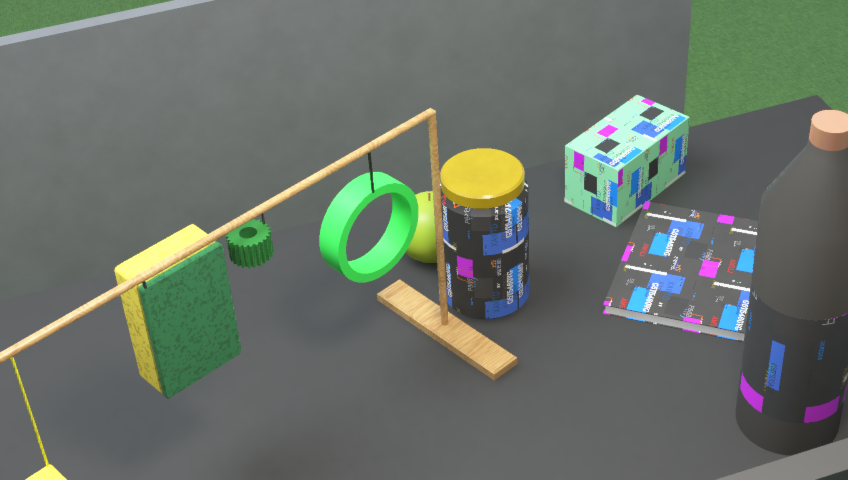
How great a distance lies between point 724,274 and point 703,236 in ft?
0.20

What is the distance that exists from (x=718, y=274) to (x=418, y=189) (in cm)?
63.8

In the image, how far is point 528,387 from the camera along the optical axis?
1264 millimetres

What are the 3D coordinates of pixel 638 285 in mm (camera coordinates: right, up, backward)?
(206, -44, -1345)

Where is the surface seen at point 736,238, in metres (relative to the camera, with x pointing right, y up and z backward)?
(0.310, 0.001, -1.392)

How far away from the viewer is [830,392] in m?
1.14

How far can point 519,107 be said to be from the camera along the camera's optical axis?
6.179 ft

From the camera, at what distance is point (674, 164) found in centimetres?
147.2

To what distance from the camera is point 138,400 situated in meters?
1.28

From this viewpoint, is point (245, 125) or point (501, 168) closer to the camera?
point (501, 168)

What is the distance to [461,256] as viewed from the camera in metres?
1.29

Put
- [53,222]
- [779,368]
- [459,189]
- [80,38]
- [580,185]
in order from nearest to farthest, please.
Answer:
1. [779,368]
2. [459,189]
3. [580,185]
4. [80,38]
5. [53,222]

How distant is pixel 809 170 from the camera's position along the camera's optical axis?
1.03 meters

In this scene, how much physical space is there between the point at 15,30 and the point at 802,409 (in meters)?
2.55

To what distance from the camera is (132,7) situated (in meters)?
3.33

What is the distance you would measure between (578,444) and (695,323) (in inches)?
7.10

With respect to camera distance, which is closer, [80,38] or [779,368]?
[779,368]
